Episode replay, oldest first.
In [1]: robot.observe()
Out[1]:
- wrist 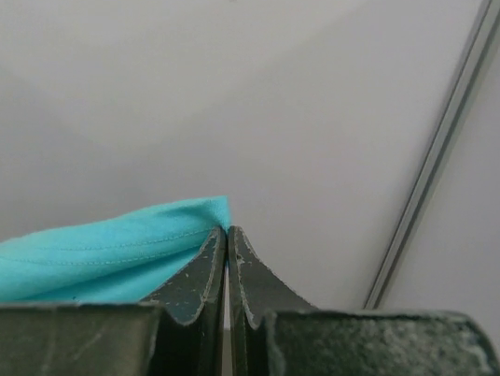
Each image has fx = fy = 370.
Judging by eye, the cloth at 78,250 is 17 centimeters from the camera.
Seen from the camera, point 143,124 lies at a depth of 66 centimeters.
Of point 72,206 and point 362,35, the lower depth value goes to point 362,35.
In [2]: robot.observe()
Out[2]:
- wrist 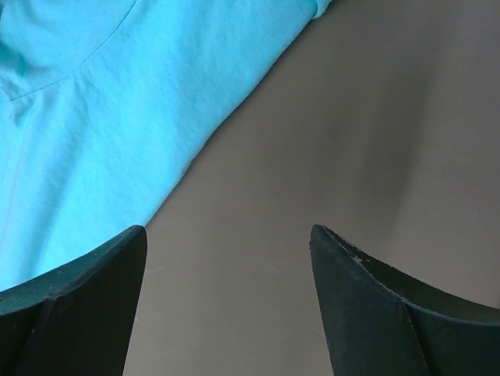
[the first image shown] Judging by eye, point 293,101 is 63 centimeters from the camera.
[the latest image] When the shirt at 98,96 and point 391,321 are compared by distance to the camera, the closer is point 391,321.
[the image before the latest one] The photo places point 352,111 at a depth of 63 centimeters.
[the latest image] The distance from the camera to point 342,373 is 11 centimeters.
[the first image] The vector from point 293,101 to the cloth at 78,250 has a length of 52 centimeters.
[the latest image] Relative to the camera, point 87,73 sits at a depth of 22 centimeters.
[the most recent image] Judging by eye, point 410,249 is 19 centimeters from the camera.
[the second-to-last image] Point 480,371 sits 3 centimeters from the camera.
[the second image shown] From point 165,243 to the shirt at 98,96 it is 10 centimeters.
